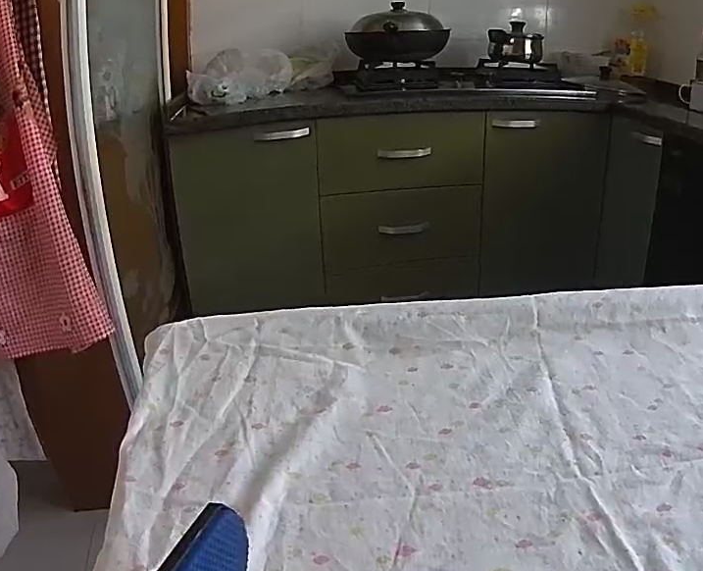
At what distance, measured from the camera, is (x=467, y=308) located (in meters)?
0.55

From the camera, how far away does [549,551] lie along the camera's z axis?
313mm

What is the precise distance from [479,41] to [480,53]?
0.151ft

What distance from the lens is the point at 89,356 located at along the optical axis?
1096 mm

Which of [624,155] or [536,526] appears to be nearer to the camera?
[536,526]

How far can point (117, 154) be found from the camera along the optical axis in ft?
3.84

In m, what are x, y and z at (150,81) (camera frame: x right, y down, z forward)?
(-0.558, -0.544, 1.503)

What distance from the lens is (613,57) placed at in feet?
6.75

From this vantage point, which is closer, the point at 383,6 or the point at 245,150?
the point at 245,150

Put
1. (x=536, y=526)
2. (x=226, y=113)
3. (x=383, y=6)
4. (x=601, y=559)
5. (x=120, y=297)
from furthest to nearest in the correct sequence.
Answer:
1. (x=383, y=6)
2. (x=226, y=113)
3. (x=120, y=297)
4. (x=536, y=526)
5. (x=601, y=559)

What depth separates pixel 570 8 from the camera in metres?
2.01

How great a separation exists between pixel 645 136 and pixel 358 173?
797 millimetres

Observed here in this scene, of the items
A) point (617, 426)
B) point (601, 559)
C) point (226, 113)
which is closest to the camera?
point (601, 559)

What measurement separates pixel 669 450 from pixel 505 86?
1.53 metres

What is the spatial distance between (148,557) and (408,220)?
145.2 centimetres

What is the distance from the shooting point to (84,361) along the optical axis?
110.1 centimetres

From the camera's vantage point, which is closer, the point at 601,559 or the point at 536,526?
the point at 601,559

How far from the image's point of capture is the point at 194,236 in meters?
1.66

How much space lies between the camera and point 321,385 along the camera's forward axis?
492mm

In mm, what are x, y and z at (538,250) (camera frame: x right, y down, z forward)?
(572, -113, 1799)

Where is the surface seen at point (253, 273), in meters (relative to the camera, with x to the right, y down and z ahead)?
(-0.282, -0.038, 1.718)

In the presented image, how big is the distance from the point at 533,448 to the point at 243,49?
1873mm

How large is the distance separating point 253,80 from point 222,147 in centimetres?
32.7
